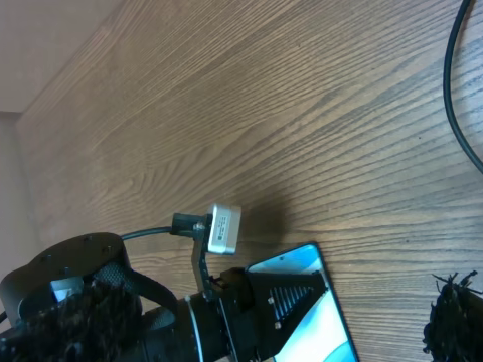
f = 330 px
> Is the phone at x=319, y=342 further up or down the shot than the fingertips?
Down.
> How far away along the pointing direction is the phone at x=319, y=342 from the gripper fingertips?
Around 6.0 in.
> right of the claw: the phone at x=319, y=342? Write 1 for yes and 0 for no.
1
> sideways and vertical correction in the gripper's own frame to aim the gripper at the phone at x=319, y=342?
1.4 in right, then 8.1 in down.
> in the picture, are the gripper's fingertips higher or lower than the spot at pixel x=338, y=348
Higher.
